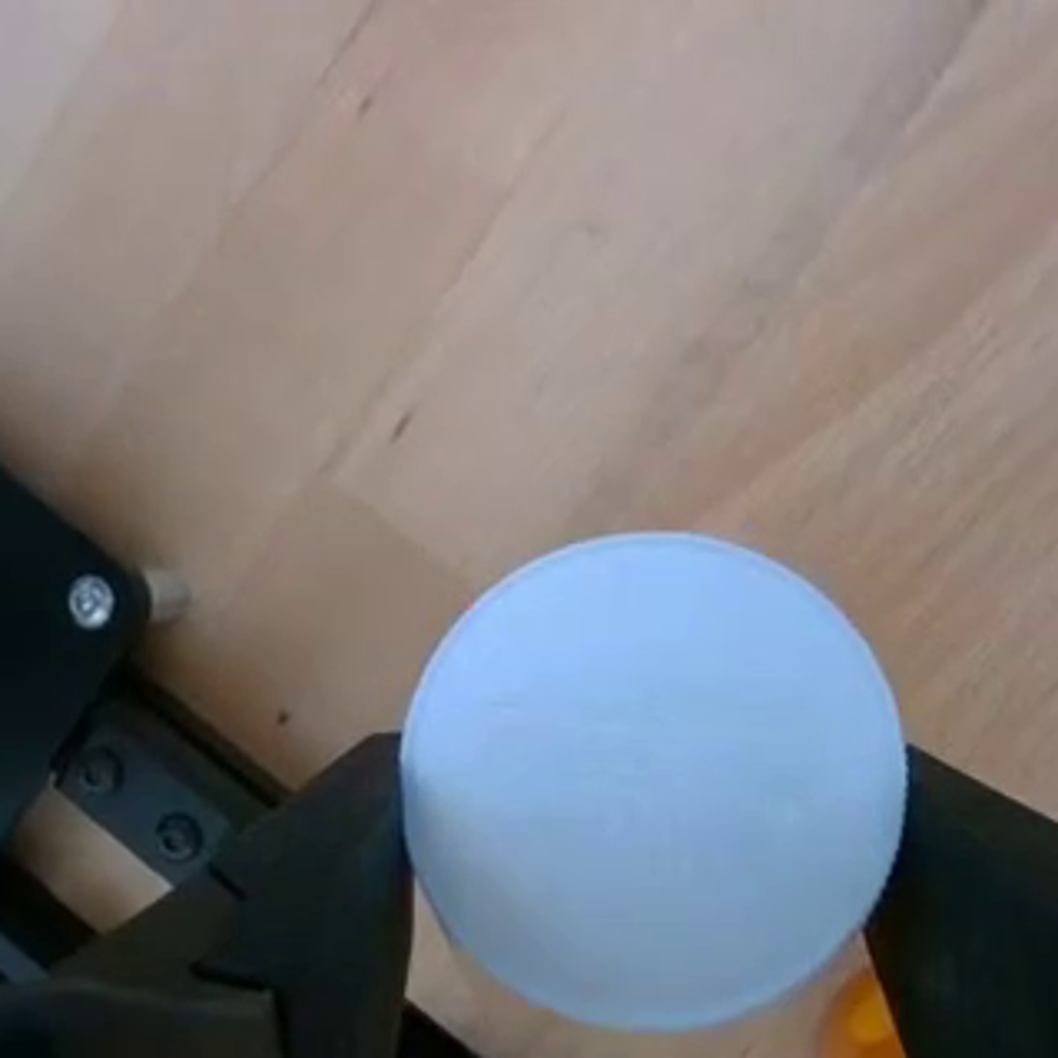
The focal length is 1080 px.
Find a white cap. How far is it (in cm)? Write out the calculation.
Position in the image: (655, 731)
Endpoints: (406, 782), (903, 782)
Size in pixels = 903 - 406 = 497 px
Physical size ≈ 4.3 cm
Depth = focal length × physical size / size in pixels = 1080 × 4.3 / 497 = 9.3 cm
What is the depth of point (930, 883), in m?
0.087
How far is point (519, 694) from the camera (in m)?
0.097
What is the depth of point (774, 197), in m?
0.204
